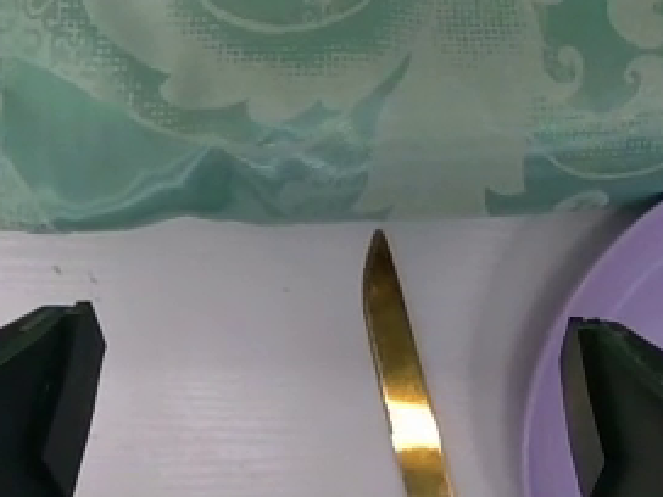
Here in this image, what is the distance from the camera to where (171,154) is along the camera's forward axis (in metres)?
0.297

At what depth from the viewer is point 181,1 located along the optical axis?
294 mm

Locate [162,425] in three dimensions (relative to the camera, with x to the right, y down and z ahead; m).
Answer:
(-0.058, 0.061, 0.332)

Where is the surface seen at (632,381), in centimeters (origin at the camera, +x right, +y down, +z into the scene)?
(3.8, 1.7, 12.0)

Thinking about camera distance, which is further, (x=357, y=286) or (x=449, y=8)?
(x=357, y=286)

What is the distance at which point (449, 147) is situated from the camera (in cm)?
28.9

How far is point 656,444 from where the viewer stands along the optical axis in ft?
0.360

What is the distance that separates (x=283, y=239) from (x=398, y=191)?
4.9cm

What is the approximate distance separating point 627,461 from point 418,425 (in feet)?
0.729

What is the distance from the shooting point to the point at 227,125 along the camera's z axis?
299 mm

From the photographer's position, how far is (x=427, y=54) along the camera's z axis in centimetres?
29.8

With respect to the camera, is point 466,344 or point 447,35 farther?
point 466,344

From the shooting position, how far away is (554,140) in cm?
28.5

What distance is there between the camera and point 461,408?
34.5 cm

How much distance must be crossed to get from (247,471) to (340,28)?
157 mm

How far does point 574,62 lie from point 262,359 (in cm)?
14.3

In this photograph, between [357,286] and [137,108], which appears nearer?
[137,108]

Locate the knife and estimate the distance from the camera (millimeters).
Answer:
(422, 464), 345 millimeters
